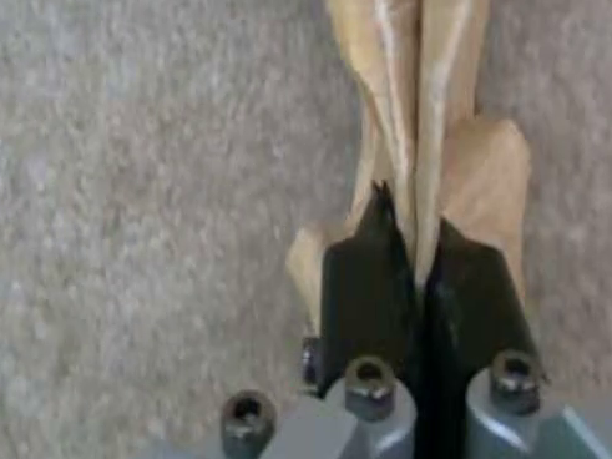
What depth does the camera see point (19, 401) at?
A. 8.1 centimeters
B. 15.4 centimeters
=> B
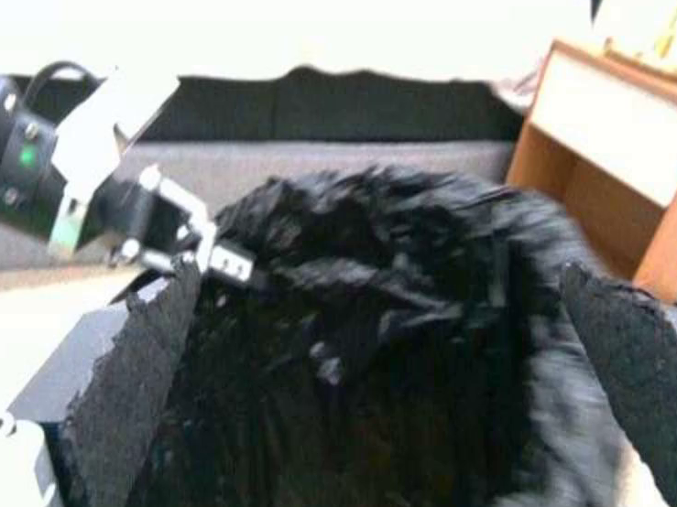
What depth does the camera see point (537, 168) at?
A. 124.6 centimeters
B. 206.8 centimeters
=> A
